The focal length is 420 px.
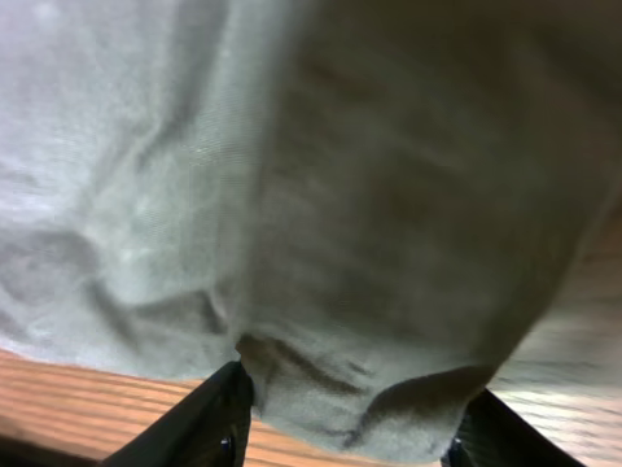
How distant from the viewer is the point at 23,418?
220 millimetres

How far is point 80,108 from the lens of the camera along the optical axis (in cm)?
9.0

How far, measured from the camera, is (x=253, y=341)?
0.324 feet

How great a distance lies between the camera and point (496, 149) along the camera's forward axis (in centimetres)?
6.3

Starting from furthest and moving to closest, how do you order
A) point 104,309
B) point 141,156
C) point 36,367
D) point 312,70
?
point 36,367 > point 104,309 > point 141,156 > point 312,70

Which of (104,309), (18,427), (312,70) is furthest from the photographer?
(18,427)

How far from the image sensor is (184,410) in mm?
71

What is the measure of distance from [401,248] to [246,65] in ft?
0.136

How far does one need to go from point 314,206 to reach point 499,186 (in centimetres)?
3.3

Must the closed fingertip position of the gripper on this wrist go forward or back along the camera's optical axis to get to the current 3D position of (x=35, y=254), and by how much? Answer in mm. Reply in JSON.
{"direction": "forward", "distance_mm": 28}

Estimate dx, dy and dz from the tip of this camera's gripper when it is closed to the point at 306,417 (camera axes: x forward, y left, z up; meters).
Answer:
(0.005, 0.008, -0.009)

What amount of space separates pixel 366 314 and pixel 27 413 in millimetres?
208

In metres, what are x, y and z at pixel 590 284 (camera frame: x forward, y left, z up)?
(0.072, -0.050, -0.009)

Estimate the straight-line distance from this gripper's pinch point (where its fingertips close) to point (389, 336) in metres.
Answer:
0.019

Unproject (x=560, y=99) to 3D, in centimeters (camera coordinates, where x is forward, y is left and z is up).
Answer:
(5.7, -3.6, 1.9)

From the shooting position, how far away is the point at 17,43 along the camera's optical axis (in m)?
0.087

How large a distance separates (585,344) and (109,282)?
0.366 ft

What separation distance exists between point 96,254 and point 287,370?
0.188 ft

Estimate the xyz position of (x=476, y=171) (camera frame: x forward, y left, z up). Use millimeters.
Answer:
(66, -27, 10)

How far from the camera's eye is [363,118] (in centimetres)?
6.8

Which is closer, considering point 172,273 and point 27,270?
point 172,273

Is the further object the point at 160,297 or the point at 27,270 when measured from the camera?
the point at 27,270

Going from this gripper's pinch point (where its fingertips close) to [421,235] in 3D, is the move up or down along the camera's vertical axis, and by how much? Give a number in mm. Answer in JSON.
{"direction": "up", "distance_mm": 34}

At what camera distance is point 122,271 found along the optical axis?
10.9 centimetres

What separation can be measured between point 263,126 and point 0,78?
0.207ft

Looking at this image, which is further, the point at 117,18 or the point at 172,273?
the point at 172,273

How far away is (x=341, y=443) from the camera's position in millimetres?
101
